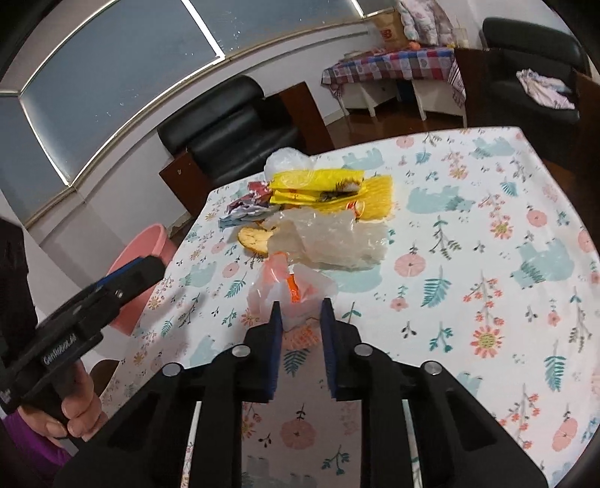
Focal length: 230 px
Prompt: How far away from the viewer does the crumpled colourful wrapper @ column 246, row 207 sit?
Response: 235 mm.

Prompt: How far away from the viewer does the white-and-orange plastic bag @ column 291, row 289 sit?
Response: 136 mm.

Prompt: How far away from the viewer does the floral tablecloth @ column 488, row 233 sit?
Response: 136 mm.

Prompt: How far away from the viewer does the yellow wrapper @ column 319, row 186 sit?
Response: 207 mm.

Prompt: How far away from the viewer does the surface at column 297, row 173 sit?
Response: 216 mm.

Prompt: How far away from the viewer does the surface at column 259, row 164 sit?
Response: 1120 mm.

